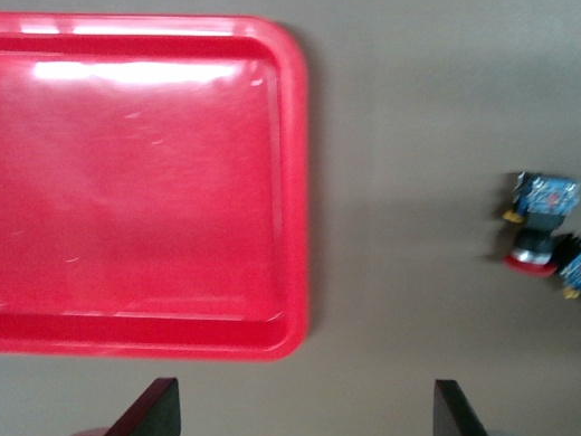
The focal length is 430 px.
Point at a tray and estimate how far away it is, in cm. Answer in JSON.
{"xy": [131, 182], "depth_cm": 34.2}
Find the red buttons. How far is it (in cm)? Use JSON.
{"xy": [537, 220], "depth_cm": 32.2}
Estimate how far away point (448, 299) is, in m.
0.381
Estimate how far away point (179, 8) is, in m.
0.296
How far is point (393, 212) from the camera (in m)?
0.351
